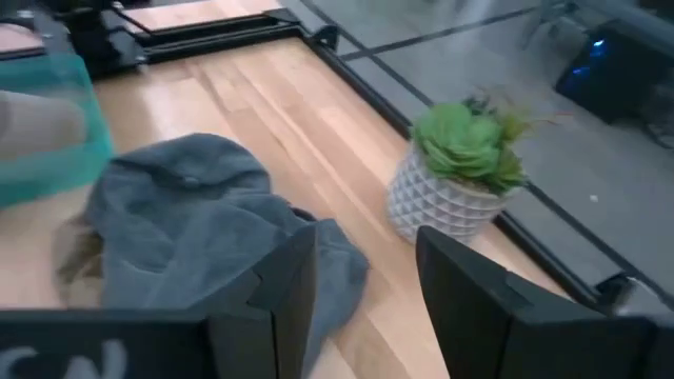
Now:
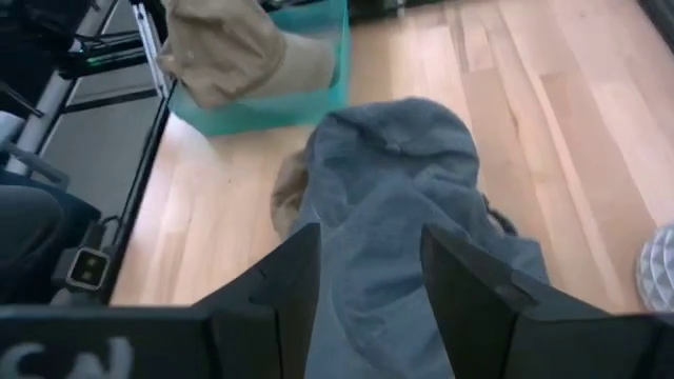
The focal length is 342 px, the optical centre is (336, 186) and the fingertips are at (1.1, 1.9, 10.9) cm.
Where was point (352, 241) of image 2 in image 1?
[193, 268]
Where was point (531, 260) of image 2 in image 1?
[333, 232]
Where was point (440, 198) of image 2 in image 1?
[254, 207]
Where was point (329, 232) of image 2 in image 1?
[157, 276]
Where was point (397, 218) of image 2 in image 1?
[226, 233]
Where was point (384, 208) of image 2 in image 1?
[211, 229]
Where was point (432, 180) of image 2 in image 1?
[241, 195]
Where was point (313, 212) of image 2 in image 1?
[127, 267]
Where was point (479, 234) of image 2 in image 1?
[291, 227]
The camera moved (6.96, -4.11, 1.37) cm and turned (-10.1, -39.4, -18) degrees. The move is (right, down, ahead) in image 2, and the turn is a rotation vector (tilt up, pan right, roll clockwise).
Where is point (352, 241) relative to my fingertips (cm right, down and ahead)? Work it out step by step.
In image 1: (193, 268)
Lens distortion: small
Without the rotation = (193, 268) rotated by (10.1, 39.4, 18) degrees = (428, 194)
Disparity in x = 428 - 352 = 76 px
Pixels from centre = 428 - 336 = 92 px
Depth = (focal length * move right - pixels from centre * move ahead) / disparity = (342 * 6.96 - 92 * 1.37) / 76 = (2380.32 - 126.04) / 76 = 2254.28 / 76 = 29.7 cm
Right of the camera = (x - centre x) * depth / focal length = (352 - 336) * 29.7 / 342 = 1.4 cm
Down from the camera = (y - centre y) * depth / focal length = (241 - 186) * 29.7 / 342 = 4.8 cm
Offset = (right, down, depth) - fingertips = (1.4, 4.8, 29.7) - (1.1, 1.9, 10.9) = (0.3, 2.9, 18.8) cm
Is that point where the fingertips would close? no
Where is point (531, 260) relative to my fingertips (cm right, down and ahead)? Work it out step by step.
In image 1: (333, 232)
Lens distortion: small
Without the rotation = (333, 232) rotated by (10.1, 39.4, 18) degrees = (597, 215)
Disparity in x = 597 - 531 = 66 px
Pixels from centre = 597 - 336 = 261 px
Depth = (focal length * move right - pixels from centre * move ahead) / disparity = (342 * 6.96 - 261 * 1.37) / 66 = (2380.32 - 357.57) / 66 = 2022.75 / 66 = 30.6 cm
Right of the camera ≈ 17.6 cm
Down from the camera ≈ 6.7 cm
Offset = (right, down, depth) - fingertips = (17.6, 6.7, 30.6) - (1.1, 1.9, 10.9) = (16.5, 4.8, 19.7) cm
Is that point where the fingertips would close? no
